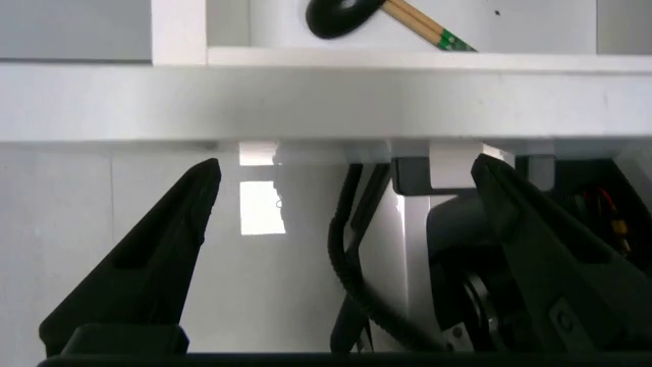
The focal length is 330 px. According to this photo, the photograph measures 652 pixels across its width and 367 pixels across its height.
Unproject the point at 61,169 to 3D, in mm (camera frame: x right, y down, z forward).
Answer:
(-427, -29, 538)

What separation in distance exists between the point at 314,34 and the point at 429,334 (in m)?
0.361

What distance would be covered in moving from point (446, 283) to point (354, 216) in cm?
15.8

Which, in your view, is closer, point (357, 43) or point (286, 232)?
point (357, 43)

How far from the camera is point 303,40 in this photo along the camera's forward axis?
252 millimetres

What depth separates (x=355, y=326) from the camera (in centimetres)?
42.0

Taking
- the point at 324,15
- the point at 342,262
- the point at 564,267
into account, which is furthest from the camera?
the point at 342,262

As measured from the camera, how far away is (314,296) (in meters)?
0.601

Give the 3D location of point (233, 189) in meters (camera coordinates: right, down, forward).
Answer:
(-0.150, 0.003, 0.557)

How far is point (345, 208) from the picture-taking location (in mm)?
471

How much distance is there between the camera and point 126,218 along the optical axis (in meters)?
0.555

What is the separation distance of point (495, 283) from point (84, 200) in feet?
2.124

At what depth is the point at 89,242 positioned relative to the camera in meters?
0.545

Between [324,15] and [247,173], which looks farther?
[247,173]

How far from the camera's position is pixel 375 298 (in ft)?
1.388

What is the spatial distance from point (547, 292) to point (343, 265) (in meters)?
0.358

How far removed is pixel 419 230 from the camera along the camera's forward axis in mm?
392

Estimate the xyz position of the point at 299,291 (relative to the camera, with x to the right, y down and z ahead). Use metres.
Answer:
(-0.044, 0.186, 0.595)

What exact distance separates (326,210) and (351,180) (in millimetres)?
119

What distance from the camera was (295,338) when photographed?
61.1cm

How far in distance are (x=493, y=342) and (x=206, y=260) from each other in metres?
0.449

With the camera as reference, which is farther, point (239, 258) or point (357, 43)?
point (239, 258)

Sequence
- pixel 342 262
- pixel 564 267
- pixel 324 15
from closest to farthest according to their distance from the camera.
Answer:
pixel 564 267, pixel 324 15, pixel 342 262
